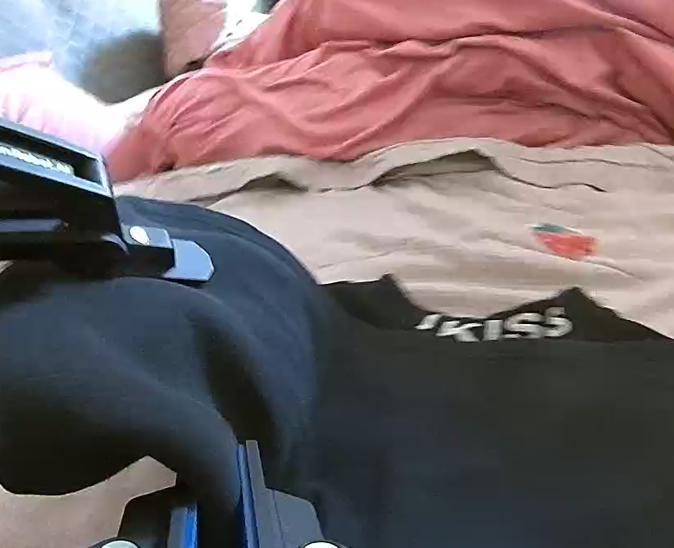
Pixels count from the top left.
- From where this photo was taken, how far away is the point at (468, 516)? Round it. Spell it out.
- Seventeen centimetres.
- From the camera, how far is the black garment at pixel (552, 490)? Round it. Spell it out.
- Seventeen centimetres.
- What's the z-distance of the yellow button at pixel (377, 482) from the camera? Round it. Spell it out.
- Not in view.
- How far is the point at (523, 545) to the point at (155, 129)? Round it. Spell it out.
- Eighty centimetres.
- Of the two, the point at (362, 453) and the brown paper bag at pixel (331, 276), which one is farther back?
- Brown paper bag not found.
